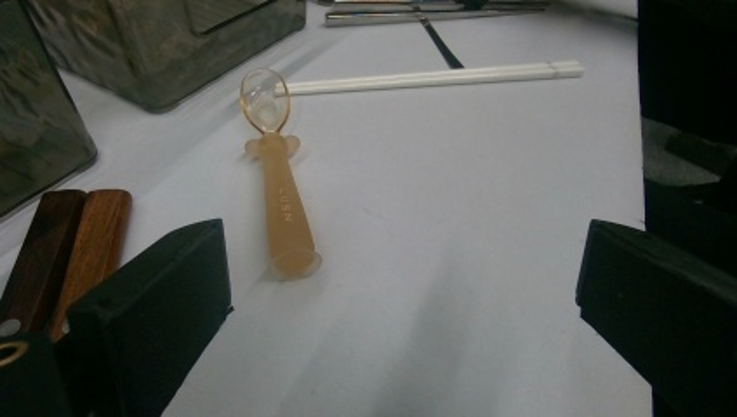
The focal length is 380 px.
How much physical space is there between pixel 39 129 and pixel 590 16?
474 mm

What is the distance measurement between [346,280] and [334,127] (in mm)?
101

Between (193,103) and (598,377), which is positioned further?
(193,103)

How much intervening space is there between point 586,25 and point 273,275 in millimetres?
406

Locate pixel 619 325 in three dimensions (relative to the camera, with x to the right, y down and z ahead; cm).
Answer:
(5.0, 2.3, 7.5)

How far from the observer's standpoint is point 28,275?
0.132 meters

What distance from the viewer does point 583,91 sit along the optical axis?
0.292m

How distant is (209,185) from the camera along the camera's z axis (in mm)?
183

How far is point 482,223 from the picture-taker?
0.627ft

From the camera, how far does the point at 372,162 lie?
0.208 metres

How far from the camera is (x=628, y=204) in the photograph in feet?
0.704

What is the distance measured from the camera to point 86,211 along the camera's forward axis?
0.152 meters

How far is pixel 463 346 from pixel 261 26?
0.752 ft

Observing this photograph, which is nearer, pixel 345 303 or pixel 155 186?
pixel 345 303

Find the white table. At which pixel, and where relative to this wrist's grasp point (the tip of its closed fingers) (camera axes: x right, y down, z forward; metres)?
[487, 216], offset (0.052, -0.004, 0.081)

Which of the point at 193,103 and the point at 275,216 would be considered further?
the point at 193,103

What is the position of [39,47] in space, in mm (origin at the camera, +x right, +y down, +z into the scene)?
(-123, -60, 140)

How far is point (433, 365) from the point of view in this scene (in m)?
0.142

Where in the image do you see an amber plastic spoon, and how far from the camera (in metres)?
(282, 193), 0.165 metres
